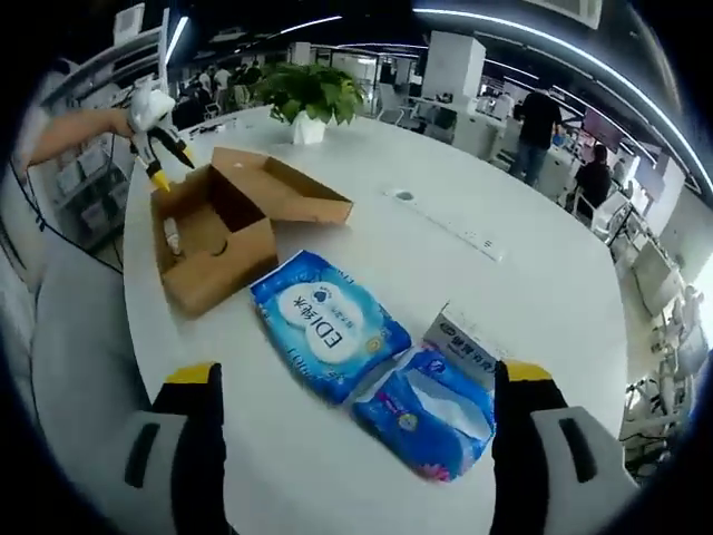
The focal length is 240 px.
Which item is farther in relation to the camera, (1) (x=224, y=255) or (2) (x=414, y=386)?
(1) (x=224, y=255)

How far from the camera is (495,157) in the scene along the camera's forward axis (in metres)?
2.388

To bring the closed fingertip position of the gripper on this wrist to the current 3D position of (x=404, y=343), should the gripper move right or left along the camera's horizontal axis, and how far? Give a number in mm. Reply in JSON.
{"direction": "right", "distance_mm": 37}

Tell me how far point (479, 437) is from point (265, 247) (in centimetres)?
32.7

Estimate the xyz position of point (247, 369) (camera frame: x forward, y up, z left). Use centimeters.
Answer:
(22.9, -12.3, 12.7)

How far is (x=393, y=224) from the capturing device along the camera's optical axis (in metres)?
0.435

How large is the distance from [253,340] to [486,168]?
0.914 m

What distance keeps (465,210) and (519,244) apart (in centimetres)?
15.4

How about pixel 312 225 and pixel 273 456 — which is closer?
pixel 273 456

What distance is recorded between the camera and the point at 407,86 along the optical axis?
413.9 centimetres

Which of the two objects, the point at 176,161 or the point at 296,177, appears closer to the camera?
the point at 296,177

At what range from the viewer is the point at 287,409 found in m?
0.204

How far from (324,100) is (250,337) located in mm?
673

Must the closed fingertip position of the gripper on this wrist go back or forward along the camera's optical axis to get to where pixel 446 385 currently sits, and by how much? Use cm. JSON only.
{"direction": "forward", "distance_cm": 5.2}

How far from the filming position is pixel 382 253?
0.377 metres

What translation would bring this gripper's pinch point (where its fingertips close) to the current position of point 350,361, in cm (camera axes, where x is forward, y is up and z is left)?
(9.0, -4.2, 1.9)

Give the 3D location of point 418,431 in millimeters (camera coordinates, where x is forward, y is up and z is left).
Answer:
(156, -143, -51)

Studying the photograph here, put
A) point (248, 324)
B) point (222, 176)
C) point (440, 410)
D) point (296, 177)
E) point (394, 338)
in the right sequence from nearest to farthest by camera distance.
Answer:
point (440, 410)
point (394, 338)
point (248, 324)
point (222, 176)
point (296, 177)

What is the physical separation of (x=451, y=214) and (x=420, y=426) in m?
0.435

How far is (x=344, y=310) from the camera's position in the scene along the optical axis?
0.258 metres

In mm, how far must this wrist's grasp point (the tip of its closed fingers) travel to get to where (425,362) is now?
98

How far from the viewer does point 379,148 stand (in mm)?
735

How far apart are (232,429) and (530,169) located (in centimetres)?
293.0

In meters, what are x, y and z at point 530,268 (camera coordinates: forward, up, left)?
(0.385, -0.010, -0.353)

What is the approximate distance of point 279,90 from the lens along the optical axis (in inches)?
21.30

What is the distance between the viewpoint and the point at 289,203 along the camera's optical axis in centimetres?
29.3

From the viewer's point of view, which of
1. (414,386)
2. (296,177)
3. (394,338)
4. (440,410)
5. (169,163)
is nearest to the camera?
(440,410)
